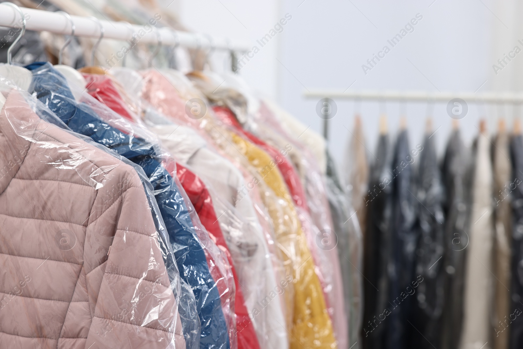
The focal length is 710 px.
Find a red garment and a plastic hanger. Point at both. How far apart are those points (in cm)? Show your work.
Red garment: pixel (273, 154), depth ~ 173.2 cm
Plastic hanger: pixel (66, 68), depth ~ 151.2 cm
Offset across the image ~ 47.6 cm
Depth offset = 173.2 - 151.2 = 22.0 cm
Total distance = sqrt(offset across the image**2 + depth offset**2) = sqrt(47.6**2 + 22.0**2) = 52.4 cm
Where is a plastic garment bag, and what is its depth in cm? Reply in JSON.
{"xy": [300, 204], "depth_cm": 175.7}
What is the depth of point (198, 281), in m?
1.352
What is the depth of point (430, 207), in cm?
220.6
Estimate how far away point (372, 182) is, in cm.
227.2
